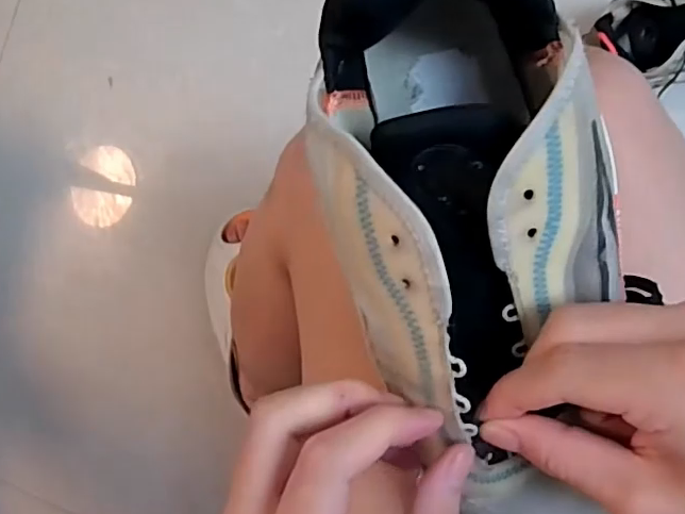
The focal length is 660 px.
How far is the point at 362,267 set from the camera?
0.717 ft

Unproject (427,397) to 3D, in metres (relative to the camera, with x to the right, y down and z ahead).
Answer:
(0.030, 0.050, 0.230)

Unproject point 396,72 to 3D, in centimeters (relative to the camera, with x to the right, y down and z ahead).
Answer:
(2.1, -7.7, 26.4)

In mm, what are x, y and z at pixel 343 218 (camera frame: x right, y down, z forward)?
(0, -12, 213)

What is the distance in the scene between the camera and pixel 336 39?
0.21 m

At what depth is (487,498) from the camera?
252 mm

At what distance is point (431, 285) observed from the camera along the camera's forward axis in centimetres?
20.2

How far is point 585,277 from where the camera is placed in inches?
9.10

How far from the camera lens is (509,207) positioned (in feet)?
0.69

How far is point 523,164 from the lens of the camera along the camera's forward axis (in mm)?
203

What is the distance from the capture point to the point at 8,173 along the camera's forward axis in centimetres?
90.8

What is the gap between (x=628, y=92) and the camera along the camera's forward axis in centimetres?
29.5
